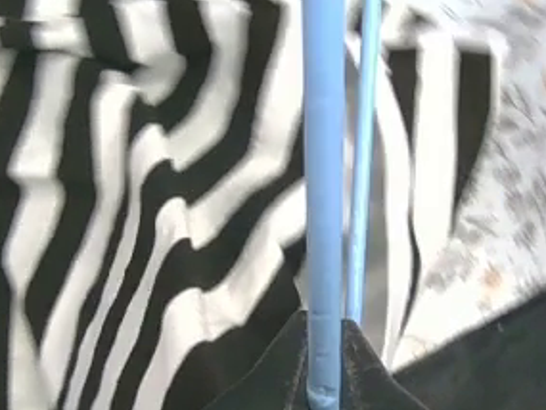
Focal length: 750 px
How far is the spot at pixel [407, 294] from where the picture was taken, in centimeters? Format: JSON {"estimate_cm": 41.4}
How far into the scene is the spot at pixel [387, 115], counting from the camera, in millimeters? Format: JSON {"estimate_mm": 401}
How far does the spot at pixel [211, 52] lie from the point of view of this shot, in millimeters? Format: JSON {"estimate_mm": 361}
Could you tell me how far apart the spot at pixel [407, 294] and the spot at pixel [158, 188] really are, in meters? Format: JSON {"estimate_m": 0.152}
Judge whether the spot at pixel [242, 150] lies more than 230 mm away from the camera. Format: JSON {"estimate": true}
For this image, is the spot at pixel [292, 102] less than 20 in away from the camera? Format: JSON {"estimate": true}
